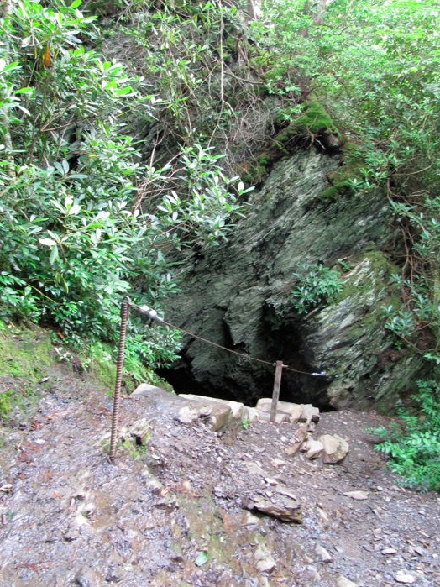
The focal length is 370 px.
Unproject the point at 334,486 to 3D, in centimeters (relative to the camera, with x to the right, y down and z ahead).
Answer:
(120, 203, 397)

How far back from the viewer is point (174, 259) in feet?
20.5

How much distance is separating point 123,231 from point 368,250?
398 cm

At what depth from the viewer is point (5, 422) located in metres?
2.76

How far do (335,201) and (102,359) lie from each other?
169 inches

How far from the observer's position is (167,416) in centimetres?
368

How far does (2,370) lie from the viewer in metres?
3.02

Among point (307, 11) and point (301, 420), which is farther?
point (307, 11)

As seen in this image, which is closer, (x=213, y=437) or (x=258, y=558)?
(x=258, y=558)

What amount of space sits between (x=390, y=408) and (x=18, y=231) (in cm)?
550

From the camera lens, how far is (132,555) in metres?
2.22

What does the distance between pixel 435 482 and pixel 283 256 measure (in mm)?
3570

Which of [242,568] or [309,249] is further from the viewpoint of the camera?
[309,249]

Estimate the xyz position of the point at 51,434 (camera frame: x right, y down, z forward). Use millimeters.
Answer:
(-1320, 1104, 2909)

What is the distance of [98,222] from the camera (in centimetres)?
333

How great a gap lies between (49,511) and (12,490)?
0.28 meters

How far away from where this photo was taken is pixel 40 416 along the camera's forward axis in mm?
3028

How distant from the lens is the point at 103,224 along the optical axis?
3.34 metres

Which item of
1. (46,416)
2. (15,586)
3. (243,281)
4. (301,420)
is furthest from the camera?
(243,281)

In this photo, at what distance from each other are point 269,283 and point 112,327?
285cm

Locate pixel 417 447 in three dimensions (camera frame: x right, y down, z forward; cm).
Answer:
(223, 173, 427)

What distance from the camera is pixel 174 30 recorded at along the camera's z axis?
5.29 metres

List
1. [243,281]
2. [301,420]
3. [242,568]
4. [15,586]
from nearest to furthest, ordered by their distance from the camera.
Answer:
1. [15,586]
2. [242,568]
3. [301,420]
4. [243,281]
